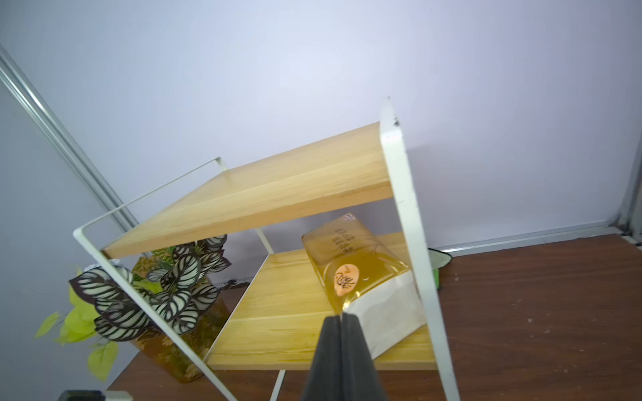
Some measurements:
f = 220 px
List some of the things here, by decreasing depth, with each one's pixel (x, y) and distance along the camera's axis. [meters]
1. potted artificial plant: [174, 281], 0.354 m
2. wooden two-tier shelf: [276, 323], 0.295 m
3. brown and white package: [358, 275], 0.212 m

